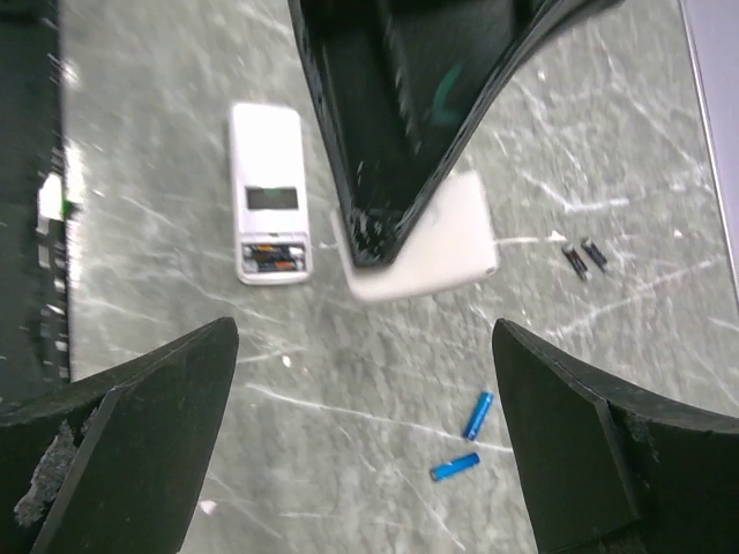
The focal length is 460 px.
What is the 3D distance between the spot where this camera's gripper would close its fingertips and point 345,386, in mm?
211

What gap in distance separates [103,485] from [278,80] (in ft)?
1.129

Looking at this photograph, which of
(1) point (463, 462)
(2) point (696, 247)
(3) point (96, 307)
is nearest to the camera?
(3) point (96, 307)

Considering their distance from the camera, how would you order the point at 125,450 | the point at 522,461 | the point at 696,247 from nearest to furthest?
the point at 125,450 → the point at 522,461 → the point at 696,247

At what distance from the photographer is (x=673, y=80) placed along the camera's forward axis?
0.583 m

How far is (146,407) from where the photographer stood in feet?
0.307

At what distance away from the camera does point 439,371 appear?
38.3cm

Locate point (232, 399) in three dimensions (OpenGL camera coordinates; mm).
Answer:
(-101, -87, -314)

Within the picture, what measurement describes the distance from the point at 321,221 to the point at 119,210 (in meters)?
0.141

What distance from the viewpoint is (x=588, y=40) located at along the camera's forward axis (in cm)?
52.5

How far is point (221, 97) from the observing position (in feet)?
1.122

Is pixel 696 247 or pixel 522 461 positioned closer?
pixel 522 461

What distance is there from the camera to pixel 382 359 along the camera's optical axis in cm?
36.4

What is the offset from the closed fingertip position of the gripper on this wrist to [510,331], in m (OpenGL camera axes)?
(0.043, 0.002, 0.021)

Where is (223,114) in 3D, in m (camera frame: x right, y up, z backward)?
(-0.116, 0.120, -0.341)

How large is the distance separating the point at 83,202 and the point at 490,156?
341mm

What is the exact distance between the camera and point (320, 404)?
0.338 meters

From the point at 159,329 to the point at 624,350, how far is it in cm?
44.3

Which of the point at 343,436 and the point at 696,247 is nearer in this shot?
the point at 343,436

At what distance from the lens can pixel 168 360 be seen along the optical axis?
0.343 ft

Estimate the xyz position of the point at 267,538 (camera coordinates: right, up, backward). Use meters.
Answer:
(-0.076, -0.182, -0.310)

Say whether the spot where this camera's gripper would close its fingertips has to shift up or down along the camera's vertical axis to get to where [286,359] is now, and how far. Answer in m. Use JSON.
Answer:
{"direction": "down", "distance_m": 0.044}

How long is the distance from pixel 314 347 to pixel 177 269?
0.112m

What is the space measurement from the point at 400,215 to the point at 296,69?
11.28 inches

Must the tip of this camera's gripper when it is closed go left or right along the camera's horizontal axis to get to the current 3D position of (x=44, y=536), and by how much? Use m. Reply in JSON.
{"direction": "left", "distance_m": 0.046}

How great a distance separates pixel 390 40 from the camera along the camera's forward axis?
0.125 m
